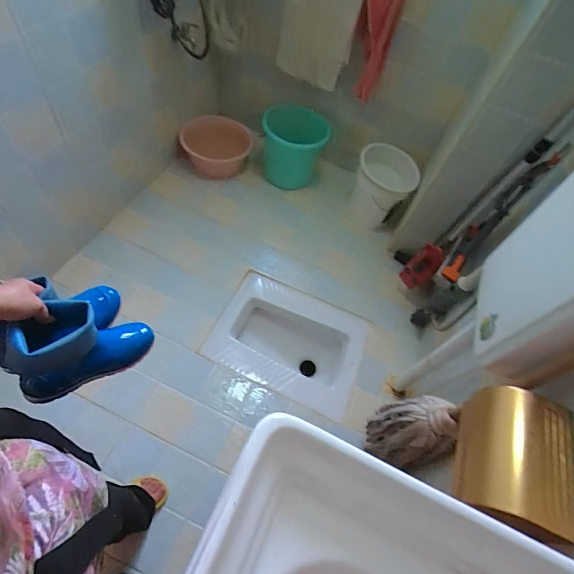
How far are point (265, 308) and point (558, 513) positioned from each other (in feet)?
3.63

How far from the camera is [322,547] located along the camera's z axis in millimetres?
347

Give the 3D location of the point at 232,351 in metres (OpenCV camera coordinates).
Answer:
(-0.207, 0.244, 1.282)

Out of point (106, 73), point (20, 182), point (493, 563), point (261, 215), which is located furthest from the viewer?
point (261, 215)

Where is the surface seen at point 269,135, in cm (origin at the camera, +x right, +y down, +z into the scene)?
(-7.9, -70.7, 158.2)

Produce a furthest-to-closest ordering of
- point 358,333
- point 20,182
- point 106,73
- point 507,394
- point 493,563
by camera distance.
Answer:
point 358,333, point 106,73, point 20,182, point 507,394, point 493,563

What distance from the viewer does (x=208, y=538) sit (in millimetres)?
320

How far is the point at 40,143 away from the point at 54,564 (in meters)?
1.08

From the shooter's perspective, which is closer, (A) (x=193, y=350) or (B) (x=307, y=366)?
(A) (x=193, y=350)

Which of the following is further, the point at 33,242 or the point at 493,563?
the point at 33,242

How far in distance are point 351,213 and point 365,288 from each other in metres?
0.45

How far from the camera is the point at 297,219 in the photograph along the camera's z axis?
1.80 metres

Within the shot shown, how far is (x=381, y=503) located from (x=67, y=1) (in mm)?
1275

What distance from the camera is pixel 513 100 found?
1081 mm

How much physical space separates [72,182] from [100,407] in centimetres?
77.0

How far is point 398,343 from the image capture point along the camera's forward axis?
1381mm

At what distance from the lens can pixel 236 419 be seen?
1160 mm

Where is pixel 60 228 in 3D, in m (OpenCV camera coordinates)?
(-0.837, -0.216, 1.257)

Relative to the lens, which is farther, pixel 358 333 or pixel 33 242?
pixel 358 333

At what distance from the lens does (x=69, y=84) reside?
978 mm

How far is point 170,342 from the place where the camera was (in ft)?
4.14

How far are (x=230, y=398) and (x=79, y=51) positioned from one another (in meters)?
1.15

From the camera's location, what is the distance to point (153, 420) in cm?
111.8
